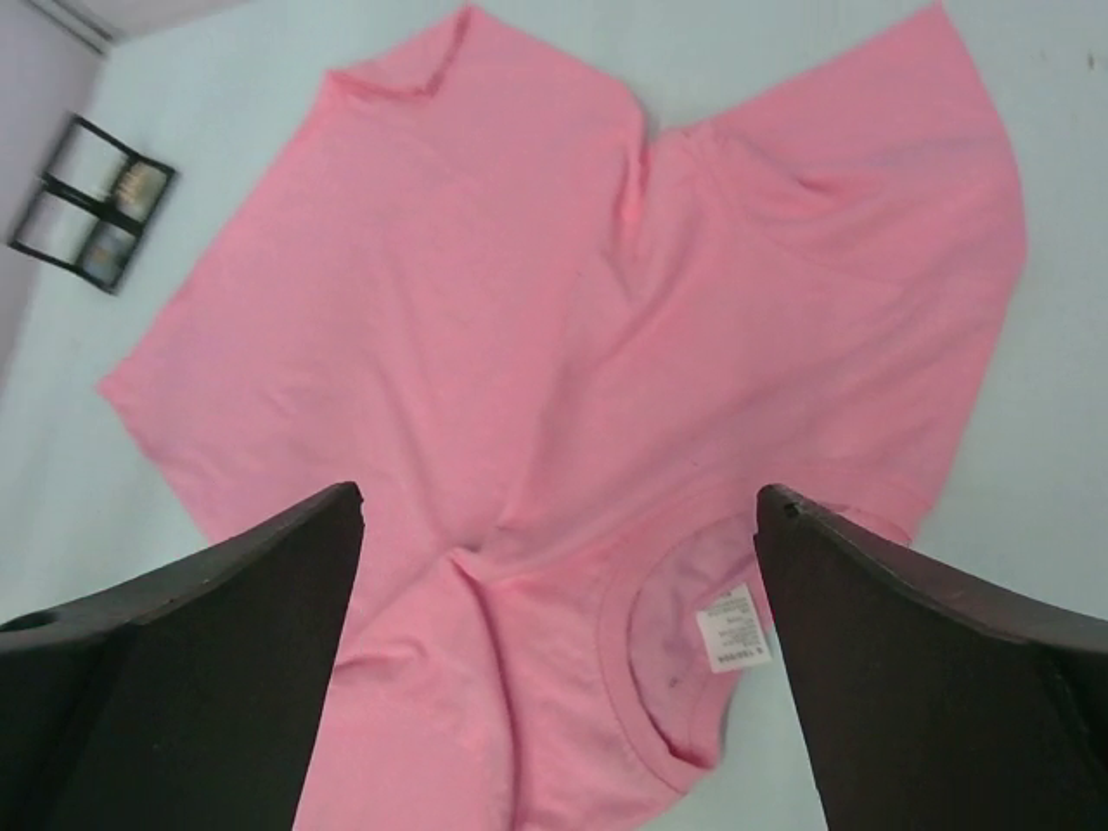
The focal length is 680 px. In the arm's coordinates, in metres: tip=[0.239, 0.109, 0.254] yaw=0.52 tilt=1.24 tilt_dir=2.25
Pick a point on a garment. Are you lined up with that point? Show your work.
Garment: at (767, 298)
Spot straight below the gripper: (746, 577)
Gap right in the picture ≈ 0.026 m
Gap up in the picture ≈ 0.151 m
Picture right, in the arm's axes = (cos(yaw), sin(yaw)) = (cos(0.52), sin(0.52)) = (0.868, 0.497)
Picture up, in the arm's axes = (-sin(yaw), cos(yaw)) = (-0.497, 0.868)
Move = gap right × picture right + gap up × picture up = 0.026 × (0.868, 0.497) + 0.151 × (-0.497, 0.868) = (-0.052, 0.144) m
Target = tip + move = (0.239, 0.109) + (-0.052, 0.144) = (0.187, 0.253) m
Length of the move = √((-0.052)² + 0.144²) = 0.153 m
Lined up (within 0.02 m)? 0.153 ≥ 0.02, so no
